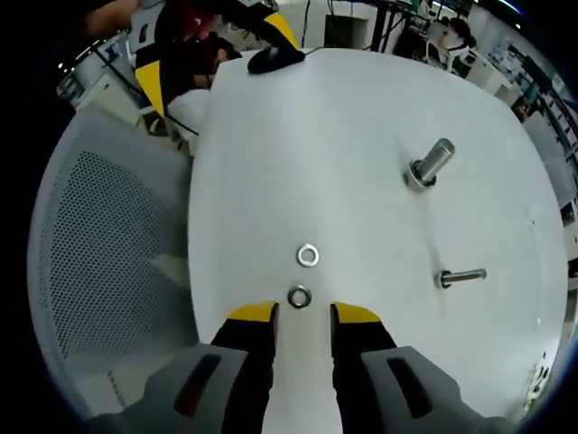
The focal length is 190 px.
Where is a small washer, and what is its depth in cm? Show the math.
Location: (308, 248)
Edge pixels: (300, 248), (316, 264)
Apparent size = sqrt((316 - 300)^2 + (264 - 248)^2) = 23 px
True size: about 1.9 cm
Distance = focal length * true size / apparent size = 190 * 1.9 / 23 = 15.7 cm
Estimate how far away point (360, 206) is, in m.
0.170
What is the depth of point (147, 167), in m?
0.150
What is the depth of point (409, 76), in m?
0.258
